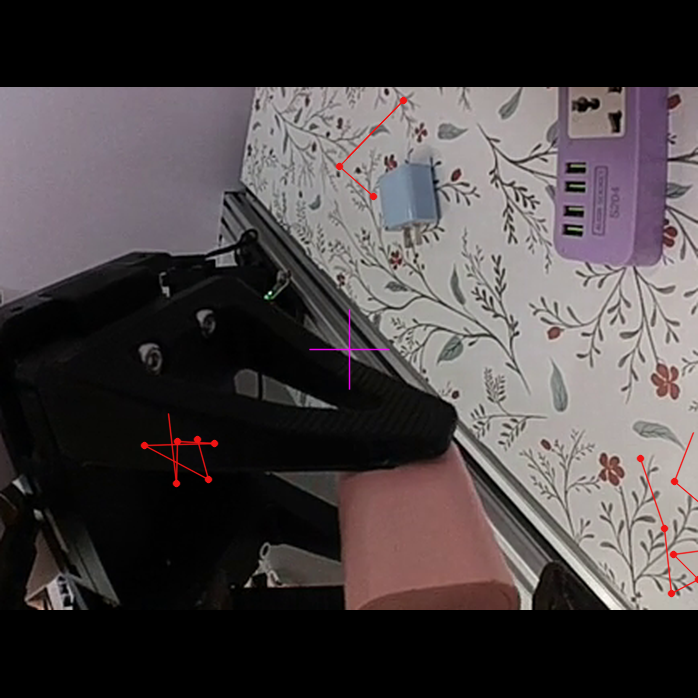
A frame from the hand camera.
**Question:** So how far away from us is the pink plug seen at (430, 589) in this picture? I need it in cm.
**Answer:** around 7.3 cm

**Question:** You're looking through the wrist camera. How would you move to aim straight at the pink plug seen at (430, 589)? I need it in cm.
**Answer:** 0.7 cm right, 2.0 cm up

